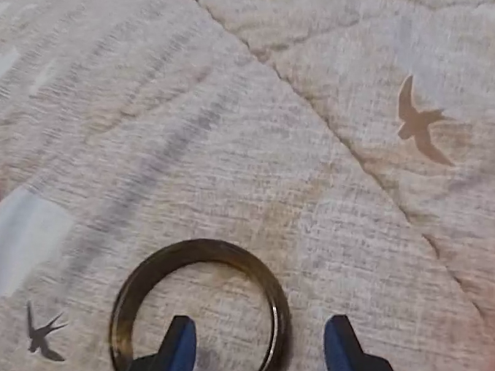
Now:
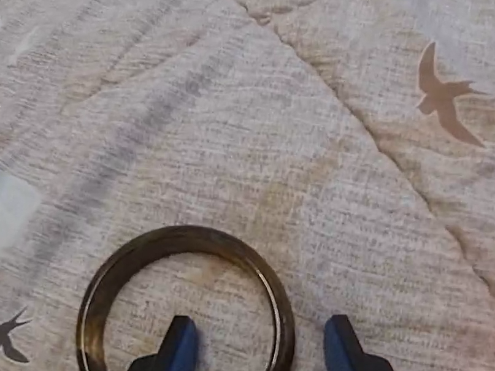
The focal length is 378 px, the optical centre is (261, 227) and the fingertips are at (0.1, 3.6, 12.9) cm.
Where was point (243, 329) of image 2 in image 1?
[247, 323]
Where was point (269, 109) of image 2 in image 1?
[270, 140]
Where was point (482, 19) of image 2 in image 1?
[460, 46]
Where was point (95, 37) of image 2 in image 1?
[111, 72]
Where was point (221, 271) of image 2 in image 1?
[229, 276]
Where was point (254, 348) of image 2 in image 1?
[257, 339]
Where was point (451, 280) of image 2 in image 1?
[429, 277]
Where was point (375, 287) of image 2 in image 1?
[364, 280]
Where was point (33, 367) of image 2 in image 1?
[69, 365]
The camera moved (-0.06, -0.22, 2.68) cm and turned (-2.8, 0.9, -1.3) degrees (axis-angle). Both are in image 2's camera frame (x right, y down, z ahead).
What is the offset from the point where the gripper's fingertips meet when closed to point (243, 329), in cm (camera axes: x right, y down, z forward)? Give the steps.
In image 1: (247, 323)
Lens distortion: small
With the camera's turn undone = (247, 323) rotated by (2.8, -0.9, 1.3) degrees = (239, 303)
Disparity in y = 303 - 329 = -26 px
Pixels from centre = 303 - 227 = 76 px
Depth = (focal length * move down - pixels from centre * move ahead) / disparity = (378 * (-0.22) - 76 * 2.68) / (-26) = (-83.16 - 203.68) / (-26) = -286.84 / (-26) = 11.0 cm
Right of the camera = (x - centre x) * depth / focal length = (243 - 261) * 11.0 / 378 = -0.5 cm
Down from the camera = (y - centre y) * depth / focal length = (329 - 227) * 11.0 / 378 = 3.0 cm
Offset = (right, down, depth) - fingertips = (-0.5, 3.0, 11.0) - (0.1, 3.6, 12.9) = (-0.6, -0.6, -1.9) cm
Would the fingertips close on that exact spot? maybe
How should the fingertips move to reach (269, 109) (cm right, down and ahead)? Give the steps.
In image 1: (270, 140)
Lens distortion: too large to triangulate
Depth by eye ≈ 15.0 cm
Right of the camera ≈ 0.3 cm
Down from the camera ≈ -4.9 cm
Offset = (right, down, depth) - fingertips = (0.3, -4.9, 15.0) - (0.1, 3.6, 12.9) = (0.2, -8.5, 2.1) cm
Would the fingertips close on that exact spot? no
